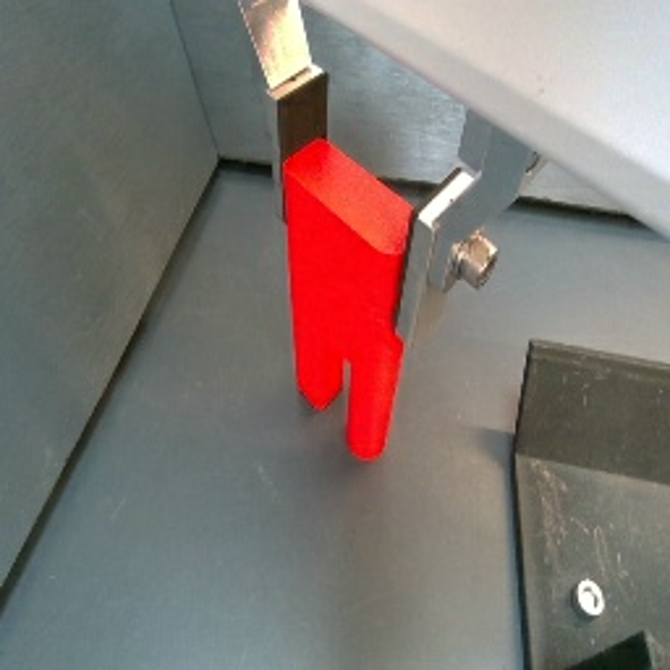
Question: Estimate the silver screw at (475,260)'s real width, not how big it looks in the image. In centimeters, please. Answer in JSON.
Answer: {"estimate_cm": 1.0}

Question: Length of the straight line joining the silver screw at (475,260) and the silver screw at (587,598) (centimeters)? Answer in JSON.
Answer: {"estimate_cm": 11.7}

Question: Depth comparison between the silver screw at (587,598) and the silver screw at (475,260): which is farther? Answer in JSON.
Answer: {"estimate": "silver screw at (587,598)"}

